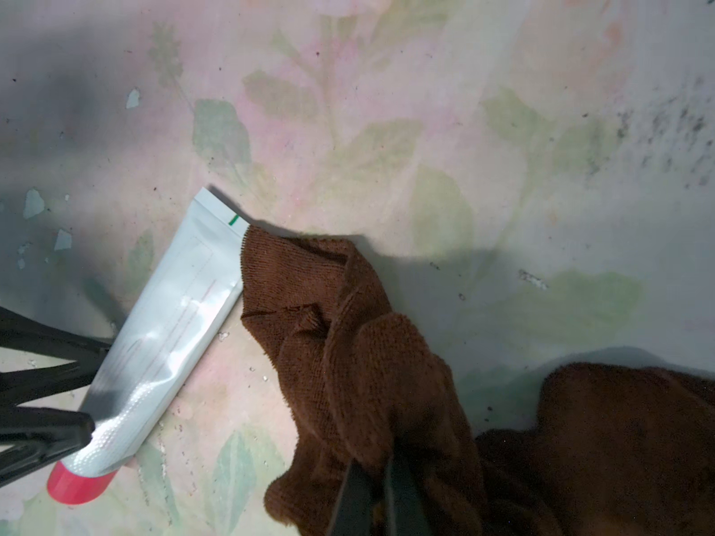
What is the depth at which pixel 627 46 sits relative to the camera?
11.1 centimetres

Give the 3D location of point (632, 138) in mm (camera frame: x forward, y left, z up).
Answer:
(110, -103, 45)

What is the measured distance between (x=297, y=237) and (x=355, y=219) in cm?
3.1

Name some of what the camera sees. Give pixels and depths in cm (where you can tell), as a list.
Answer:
- tube (178, 306): 16.0 cm
- brown cloth (345, 353)

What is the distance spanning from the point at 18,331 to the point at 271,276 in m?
0.132

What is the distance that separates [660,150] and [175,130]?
22.7cm

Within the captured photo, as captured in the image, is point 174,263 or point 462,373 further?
point 174,263

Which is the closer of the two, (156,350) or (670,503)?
(670,503)

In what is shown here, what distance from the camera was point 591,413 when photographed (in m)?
0.104

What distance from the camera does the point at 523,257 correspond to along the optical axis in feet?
0.395

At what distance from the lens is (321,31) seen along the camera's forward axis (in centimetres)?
14.9

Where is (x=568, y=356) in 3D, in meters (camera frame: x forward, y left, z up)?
(0.115, -0.083, -0.033)

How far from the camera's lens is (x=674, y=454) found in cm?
9.4

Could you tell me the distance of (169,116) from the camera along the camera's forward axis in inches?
6.98

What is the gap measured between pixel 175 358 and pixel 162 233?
0.066 meters

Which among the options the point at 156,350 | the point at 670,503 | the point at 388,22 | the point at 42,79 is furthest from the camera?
the point at 42,79

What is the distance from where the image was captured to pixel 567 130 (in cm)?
11.7

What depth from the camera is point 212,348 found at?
16.5cm
